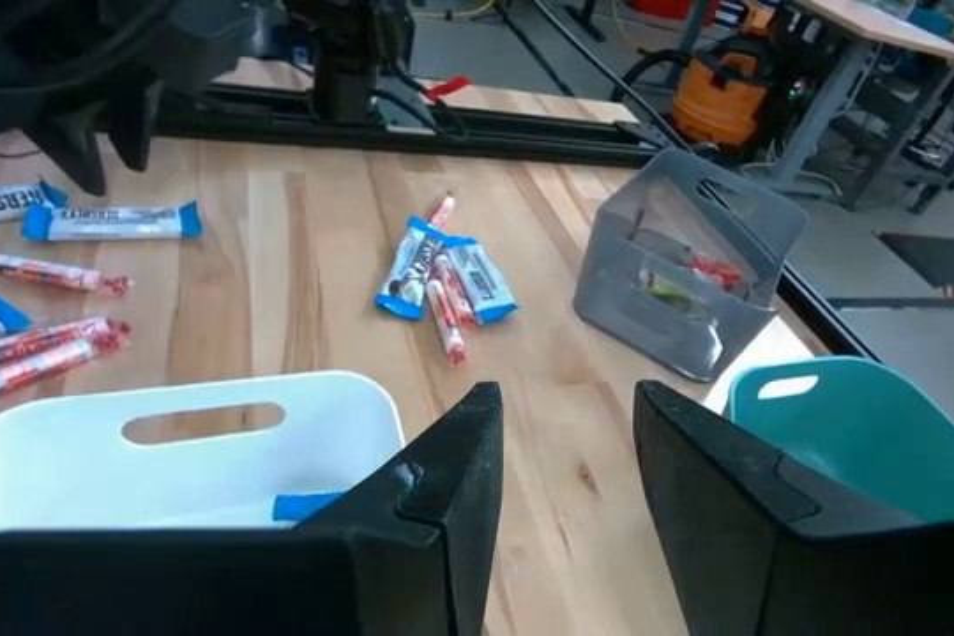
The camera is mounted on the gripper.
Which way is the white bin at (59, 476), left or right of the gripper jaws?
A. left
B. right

A.

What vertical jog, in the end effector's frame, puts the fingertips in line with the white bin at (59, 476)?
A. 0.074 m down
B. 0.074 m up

A.

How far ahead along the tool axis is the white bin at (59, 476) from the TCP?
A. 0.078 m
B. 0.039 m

A.

